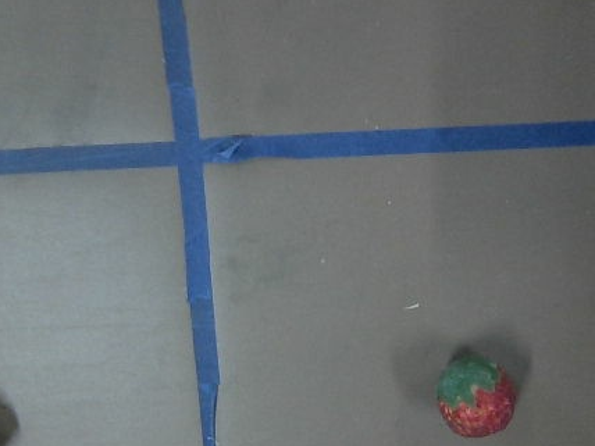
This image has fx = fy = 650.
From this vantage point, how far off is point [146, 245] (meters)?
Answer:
0.271 m
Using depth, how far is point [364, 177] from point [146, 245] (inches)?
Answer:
3.7 in
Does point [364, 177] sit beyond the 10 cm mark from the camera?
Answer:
yes
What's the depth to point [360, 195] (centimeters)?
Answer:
26.2 cm
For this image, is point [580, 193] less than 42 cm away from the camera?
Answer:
yes
